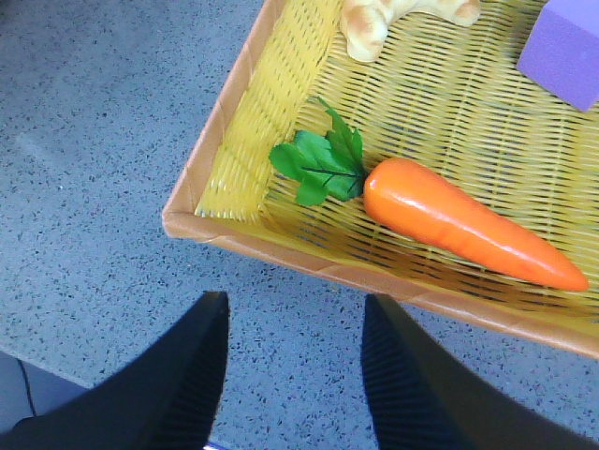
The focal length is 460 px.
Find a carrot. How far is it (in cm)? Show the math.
Location: (408, 199)
Opposite edges: (368, 178), (586, 287)
Apparent size = √((586 - 368)² + (287 - 178)²) = 244 px
Real size ≈ 13.9 cm
Depth = focal length × real size / apparent size = 460 × 13.9 / 244 = 26.2 cm
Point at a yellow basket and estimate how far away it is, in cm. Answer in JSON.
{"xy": [445, 102], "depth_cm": 33.5}
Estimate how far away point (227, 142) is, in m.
0.252
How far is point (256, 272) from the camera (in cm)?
29.4
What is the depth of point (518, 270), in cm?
26.7
